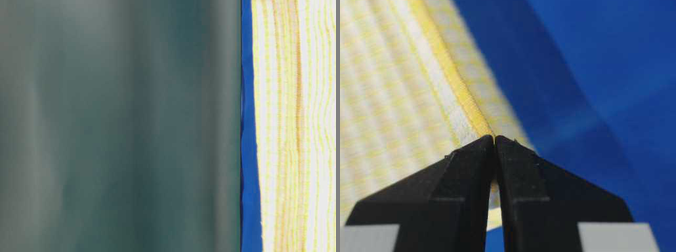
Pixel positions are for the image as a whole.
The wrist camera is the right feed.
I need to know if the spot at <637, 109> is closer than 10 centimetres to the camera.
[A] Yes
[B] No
B

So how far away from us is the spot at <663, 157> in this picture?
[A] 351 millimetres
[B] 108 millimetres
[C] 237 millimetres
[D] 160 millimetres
C

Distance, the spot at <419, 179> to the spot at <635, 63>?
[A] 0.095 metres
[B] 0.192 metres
B

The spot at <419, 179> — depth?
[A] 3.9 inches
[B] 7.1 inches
A

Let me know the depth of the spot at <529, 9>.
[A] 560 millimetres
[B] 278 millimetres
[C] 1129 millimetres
B

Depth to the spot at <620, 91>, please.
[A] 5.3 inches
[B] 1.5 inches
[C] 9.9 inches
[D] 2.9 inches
C

